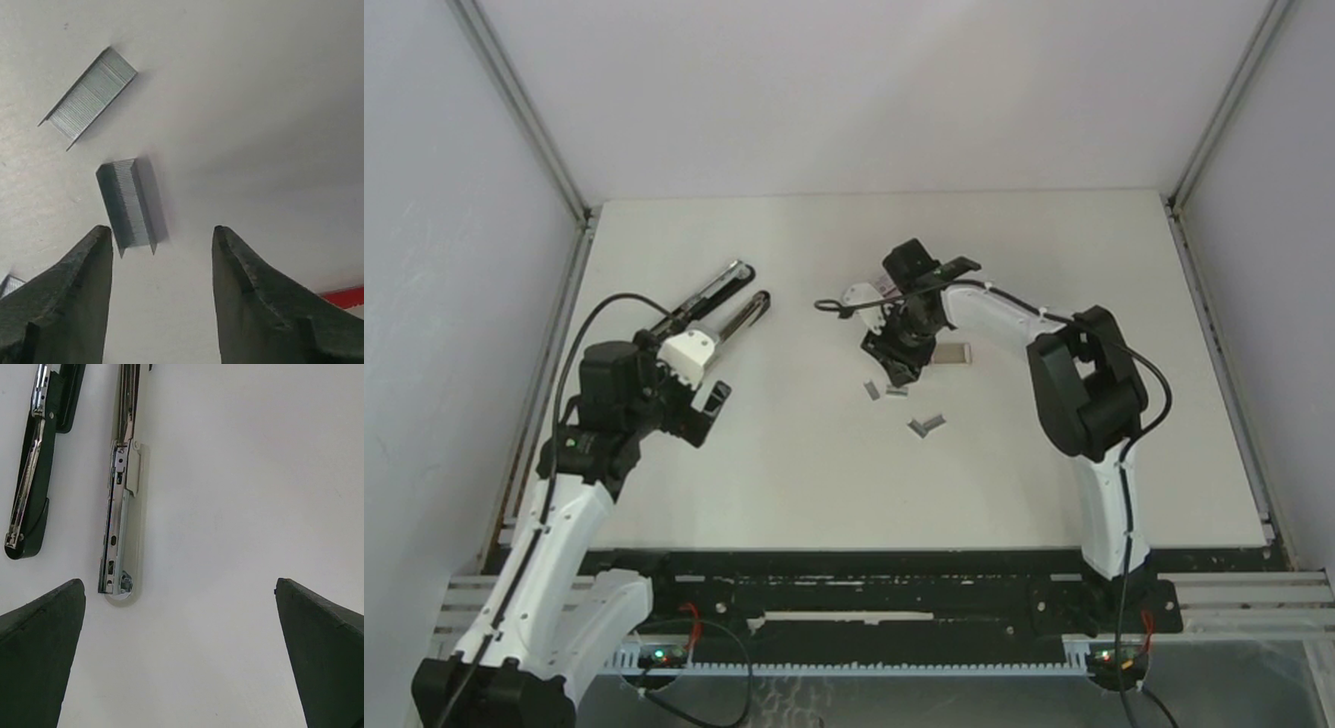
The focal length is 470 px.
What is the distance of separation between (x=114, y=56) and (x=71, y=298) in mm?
87

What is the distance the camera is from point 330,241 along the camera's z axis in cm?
17.1

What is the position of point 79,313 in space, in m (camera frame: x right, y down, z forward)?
(-0.019, 0.024, 0.086)

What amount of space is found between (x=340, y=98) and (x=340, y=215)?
0.136 ft

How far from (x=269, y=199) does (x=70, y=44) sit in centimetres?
8.4

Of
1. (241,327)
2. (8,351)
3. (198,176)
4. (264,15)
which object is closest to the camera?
(8,351)

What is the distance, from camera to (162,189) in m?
0.17

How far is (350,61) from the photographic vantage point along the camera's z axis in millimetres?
145

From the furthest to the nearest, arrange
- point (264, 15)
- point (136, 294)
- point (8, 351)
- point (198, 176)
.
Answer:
point (136, 294), point (198, 176), point (264, 15), point (8, 351)

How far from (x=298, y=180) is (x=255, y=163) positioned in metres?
0.02

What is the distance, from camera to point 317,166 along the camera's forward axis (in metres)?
0.16

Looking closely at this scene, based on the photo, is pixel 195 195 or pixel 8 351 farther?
pixel 195 195

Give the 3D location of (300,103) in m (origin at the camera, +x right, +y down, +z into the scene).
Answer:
(0.038, -0.025, 0.151)

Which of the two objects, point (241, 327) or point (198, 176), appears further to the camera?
point (198, 176)

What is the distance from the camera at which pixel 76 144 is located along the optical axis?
163mm

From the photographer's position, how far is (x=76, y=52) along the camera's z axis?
0.492 ft

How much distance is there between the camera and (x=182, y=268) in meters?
0.18

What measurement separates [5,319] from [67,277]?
0.072 ft

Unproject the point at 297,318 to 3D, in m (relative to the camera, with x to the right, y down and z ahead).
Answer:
(0.019, 0.022, 0.078)

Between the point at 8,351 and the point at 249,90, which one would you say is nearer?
the point at 8,351

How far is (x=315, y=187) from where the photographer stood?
16.3cm

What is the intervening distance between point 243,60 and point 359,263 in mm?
85

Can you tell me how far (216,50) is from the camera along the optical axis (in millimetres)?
147
